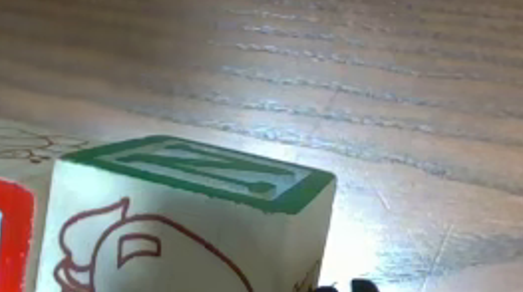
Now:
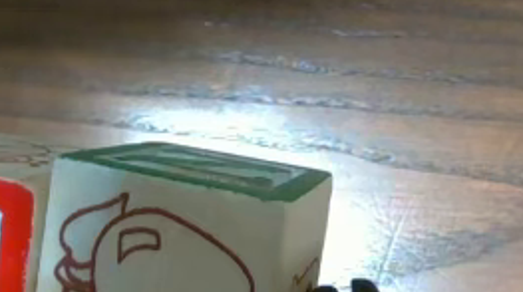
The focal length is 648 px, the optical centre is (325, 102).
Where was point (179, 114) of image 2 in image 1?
[288, 126]
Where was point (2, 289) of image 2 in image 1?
moved
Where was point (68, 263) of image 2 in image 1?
moved
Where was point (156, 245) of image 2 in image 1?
moved
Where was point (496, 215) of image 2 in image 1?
out of view
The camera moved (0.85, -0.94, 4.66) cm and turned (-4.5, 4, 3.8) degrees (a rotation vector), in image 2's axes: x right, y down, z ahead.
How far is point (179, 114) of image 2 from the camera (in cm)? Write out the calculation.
In image 1: (288, 126)
Lens distortion: small
Corrected for the turn = (288, 126) rotated by (4.5, -4, -3.8) degrees = (242, 79)
Disparity in x = 242 - 179 = 63 px
Pixels from centre = 242 - 325 = -83 px
Depth = (focal length * move right - pixels from centre * move ahead) / disparity = (648 * 0.85 - (-83) * 4.66) / 63 = (550.8 - (-386.78)) / 63 = 937.58 / 63 = 14.9 cm
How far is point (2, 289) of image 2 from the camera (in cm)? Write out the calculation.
In image 1: it moved, so can't triangulate
Depth by eye ~ 7.4 cm
